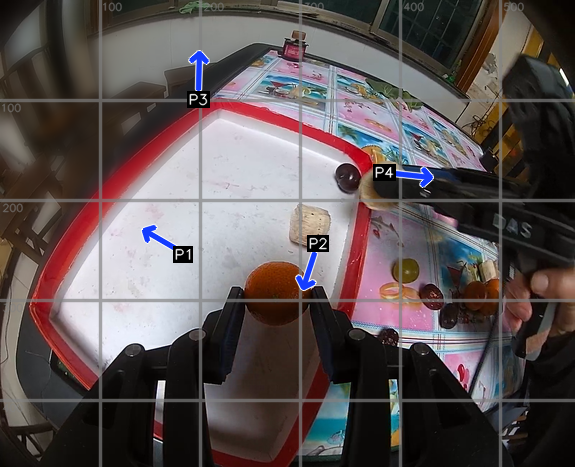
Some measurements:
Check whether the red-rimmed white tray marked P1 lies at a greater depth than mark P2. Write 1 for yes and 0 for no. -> 1
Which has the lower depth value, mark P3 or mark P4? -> mark P4
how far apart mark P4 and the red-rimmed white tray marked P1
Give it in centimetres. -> 20.6
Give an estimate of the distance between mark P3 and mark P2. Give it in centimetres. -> 153.8
